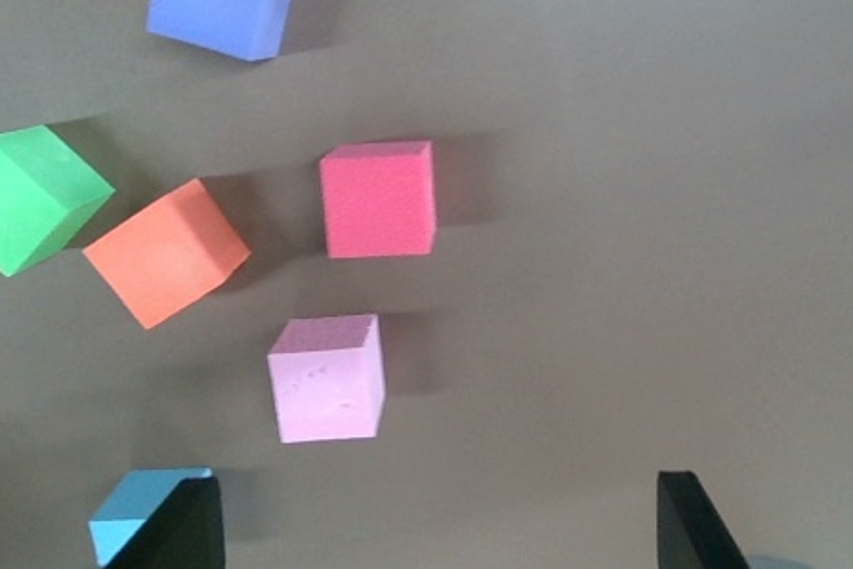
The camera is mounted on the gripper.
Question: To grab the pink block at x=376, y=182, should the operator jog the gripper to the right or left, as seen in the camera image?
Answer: left

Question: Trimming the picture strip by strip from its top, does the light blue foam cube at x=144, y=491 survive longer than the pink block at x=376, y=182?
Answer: yes

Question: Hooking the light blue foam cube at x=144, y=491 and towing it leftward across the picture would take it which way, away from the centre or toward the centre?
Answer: away from the centre

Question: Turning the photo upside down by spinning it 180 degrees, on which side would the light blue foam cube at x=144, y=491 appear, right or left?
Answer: right

